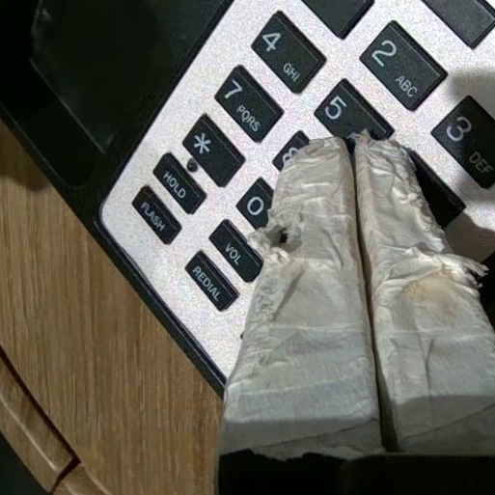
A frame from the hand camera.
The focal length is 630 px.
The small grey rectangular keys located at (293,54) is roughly 11 mm across.
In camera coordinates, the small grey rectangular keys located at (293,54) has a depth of 136 mm.
